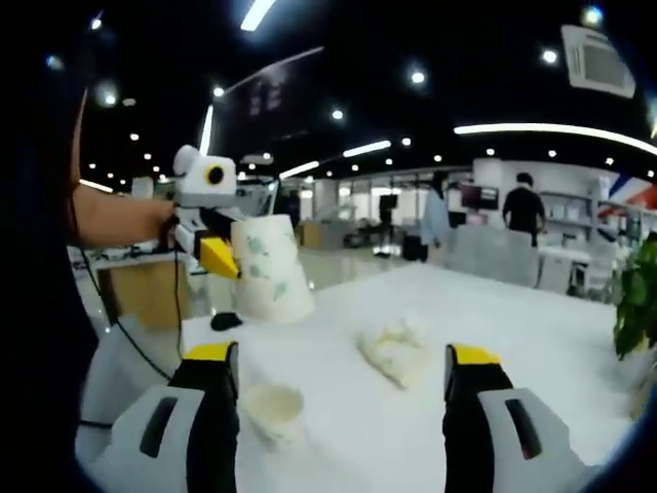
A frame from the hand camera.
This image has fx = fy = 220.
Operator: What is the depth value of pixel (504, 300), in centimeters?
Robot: Estimated at 64.8 cm.
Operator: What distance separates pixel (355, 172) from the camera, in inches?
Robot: It's 215.6 in away.
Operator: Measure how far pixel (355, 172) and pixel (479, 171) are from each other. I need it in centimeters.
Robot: About 319.4 cm apart.
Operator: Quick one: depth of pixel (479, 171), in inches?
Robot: Looks like 161.8 in.
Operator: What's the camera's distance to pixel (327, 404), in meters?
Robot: It's about 0.290 m away.
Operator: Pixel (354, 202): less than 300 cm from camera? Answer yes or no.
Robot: no
